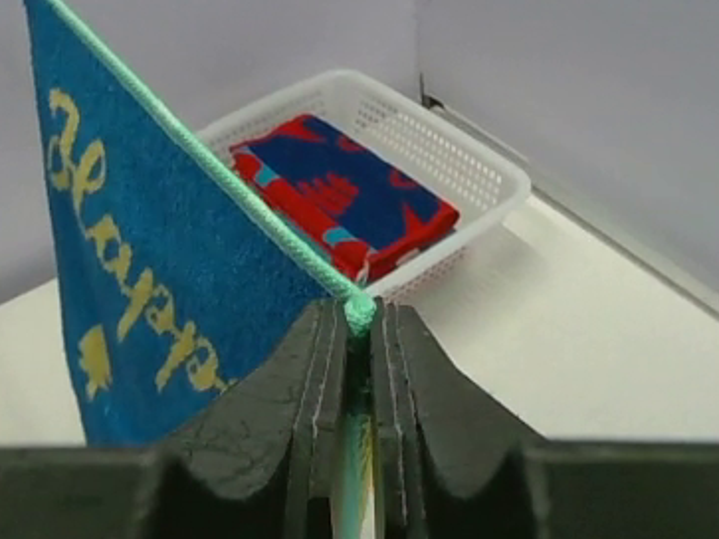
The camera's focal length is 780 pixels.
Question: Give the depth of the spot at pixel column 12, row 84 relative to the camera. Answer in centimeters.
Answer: about 78.9 centimeters

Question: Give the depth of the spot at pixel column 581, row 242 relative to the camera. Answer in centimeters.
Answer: about 87.7 centimeters

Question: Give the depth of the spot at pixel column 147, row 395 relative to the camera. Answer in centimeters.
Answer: about 23.9 centimeters

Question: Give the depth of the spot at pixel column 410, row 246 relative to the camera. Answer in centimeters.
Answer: about 79.1 centimeters

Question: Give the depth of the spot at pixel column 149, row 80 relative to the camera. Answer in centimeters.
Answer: about 87.5 centimeters

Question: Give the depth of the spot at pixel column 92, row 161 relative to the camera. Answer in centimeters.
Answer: about 24.5 centimeters

